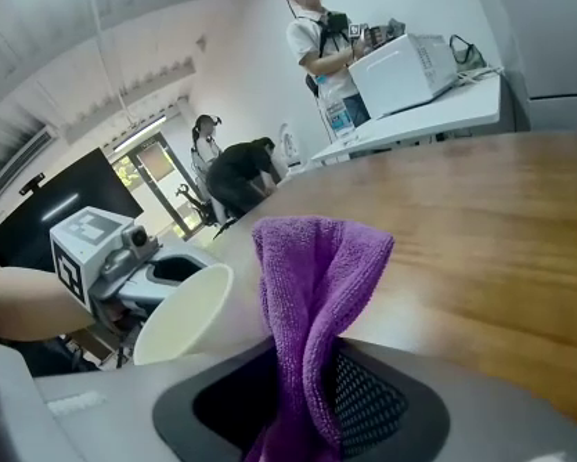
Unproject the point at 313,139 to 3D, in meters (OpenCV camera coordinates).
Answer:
(0.289, -1.125, 2.426)

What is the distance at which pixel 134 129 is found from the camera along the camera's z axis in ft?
13.002

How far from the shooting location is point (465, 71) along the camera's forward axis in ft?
2.523

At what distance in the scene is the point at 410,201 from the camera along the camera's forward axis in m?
0.256

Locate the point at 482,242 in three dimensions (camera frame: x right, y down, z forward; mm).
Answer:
(172, 9, 142)

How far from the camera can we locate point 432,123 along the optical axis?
416 millimetres

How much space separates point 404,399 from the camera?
0.049m

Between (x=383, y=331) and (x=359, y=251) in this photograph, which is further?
(x=383, y=331)

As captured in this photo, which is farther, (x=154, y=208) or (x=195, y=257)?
(x=154, y=208)

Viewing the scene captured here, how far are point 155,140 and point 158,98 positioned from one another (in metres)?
1.094

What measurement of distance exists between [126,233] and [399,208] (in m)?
0.329

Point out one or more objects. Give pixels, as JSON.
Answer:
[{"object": "mug", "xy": [183, 311]}]

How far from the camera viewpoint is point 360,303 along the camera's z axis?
0.091 m

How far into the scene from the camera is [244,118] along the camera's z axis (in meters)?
3.178

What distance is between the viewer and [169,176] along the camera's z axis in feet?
15.442

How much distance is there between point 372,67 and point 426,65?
0.714 ft

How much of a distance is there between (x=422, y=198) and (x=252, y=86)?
313.6 cm
